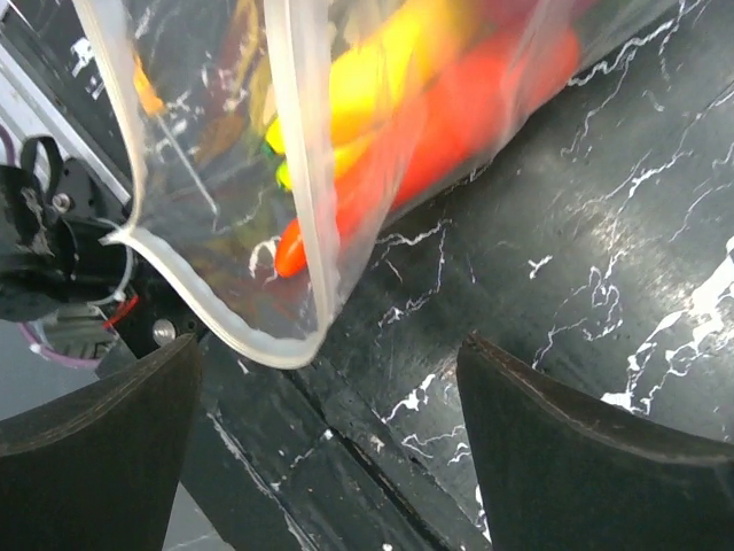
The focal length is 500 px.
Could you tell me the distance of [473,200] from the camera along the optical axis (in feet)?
0.973

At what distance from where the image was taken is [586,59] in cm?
27.5

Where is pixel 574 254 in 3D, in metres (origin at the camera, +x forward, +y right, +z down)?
(0.278, 0.112, -0.011)

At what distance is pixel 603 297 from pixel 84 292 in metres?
0.320

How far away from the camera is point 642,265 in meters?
0.268

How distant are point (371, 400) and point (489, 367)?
201 mm

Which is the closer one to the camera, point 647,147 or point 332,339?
point 647,147

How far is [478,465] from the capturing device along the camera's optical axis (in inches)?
5.17

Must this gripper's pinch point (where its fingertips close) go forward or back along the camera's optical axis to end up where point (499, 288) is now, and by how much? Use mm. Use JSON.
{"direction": "forward", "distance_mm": 141}

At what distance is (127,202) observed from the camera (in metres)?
0.385

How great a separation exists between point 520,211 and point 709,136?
0.096m

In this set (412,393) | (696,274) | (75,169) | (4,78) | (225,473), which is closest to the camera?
(696,274)

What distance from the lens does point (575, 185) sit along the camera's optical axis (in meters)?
0.279

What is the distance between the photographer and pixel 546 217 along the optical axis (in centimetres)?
28.3

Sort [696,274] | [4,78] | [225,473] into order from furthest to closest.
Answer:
[4,78] → [225,473] → [696,274]

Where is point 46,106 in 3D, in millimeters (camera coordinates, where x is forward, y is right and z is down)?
(420, -283, -150)

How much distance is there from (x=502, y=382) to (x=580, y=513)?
0.119ft

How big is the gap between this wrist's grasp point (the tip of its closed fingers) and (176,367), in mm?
45

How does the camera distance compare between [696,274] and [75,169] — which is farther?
[75,169]

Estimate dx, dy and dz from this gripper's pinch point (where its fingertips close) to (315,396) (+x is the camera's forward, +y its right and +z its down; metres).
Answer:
(0.178, -0.022, 0.059)

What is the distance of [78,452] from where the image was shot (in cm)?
7.6

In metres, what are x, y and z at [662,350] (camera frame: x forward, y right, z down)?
(0.263, 0.151, 0.039)

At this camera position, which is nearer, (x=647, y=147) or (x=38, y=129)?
(x=647, y=147)

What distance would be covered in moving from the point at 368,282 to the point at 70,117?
306 millimetres

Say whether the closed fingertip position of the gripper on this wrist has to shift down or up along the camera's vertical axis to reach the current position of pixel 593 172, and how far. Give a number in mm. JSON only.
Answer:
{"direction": "up", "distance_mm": 76}

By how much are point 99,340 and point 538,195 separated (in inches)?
13.53

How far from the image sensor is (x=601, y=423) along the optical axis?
3.33 inches
